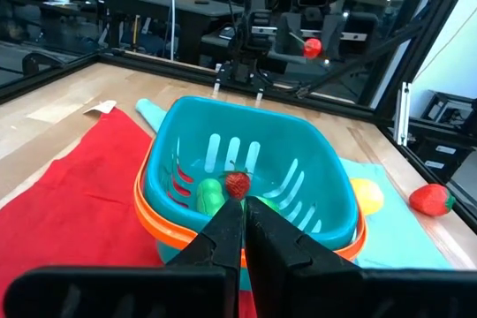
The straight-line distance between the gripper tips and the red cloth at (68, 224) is 21 cm.
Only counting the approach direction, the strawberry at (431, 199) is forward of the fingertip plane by 25 cm.
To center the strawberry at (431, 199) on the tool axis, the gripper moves 29 cm right and 12 cm down.
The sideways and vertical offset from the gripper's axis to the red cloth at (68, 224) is 14 cm left and 9 cm down.
